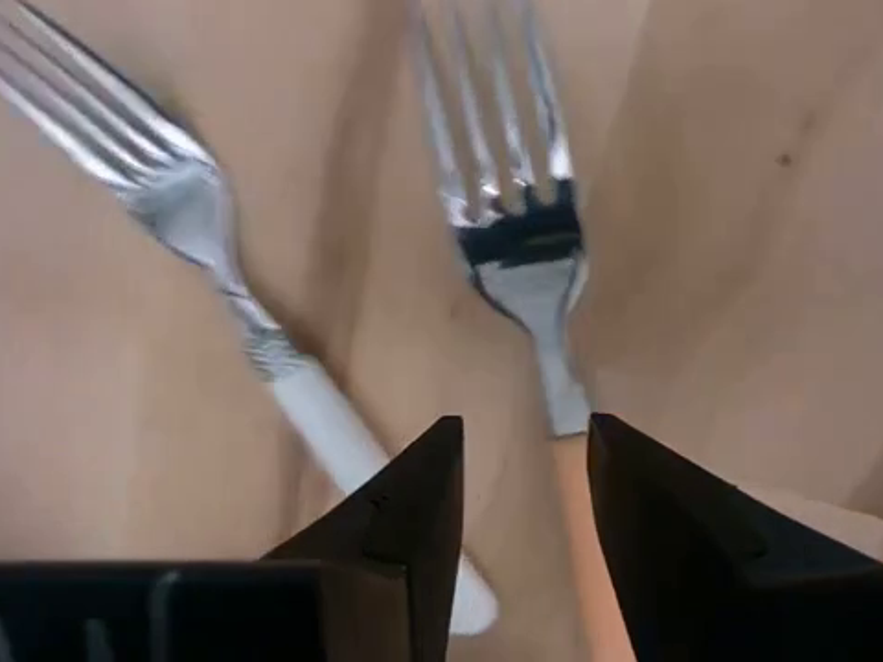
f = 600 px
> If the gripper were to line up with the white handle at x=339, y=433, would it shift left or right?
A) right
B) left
B
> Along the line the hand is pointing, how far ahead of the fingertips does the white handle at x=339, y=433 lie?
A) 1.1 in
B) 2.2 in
A
